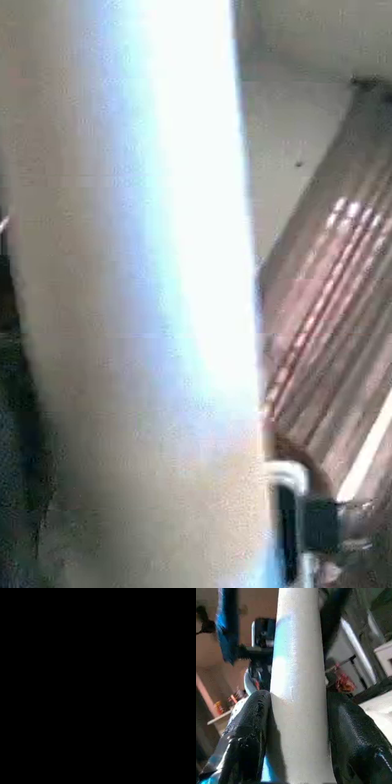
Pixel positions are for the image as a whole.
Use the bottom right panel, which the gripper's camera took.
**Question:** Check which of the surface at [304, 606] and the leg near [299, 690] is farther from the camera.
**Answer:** surface at [304, 606]

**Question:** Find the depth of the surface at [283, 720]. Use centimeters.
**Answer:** 9.5

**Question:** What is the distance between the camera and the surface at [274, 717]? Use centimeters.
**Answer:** 9.7

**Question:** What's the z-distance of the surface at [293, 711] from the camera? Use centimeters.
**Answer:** 9.6

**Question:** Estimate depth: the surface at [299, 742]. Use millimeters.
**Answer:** 88

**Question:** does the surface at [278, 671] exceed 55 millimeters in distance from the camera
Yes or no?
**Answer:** yes

